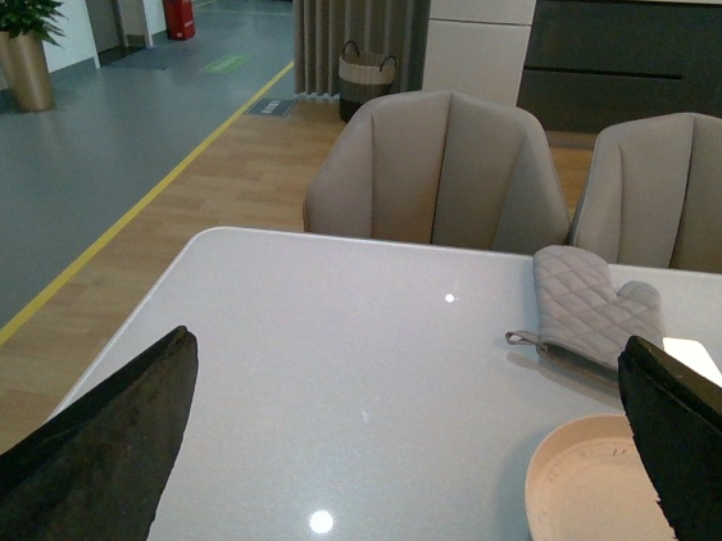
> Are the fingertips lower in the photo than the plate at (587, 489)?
no
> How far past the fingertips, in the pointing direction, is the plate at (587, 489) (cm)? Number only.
19.5
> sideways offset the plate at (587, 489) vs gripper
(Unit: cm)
right by 19.0
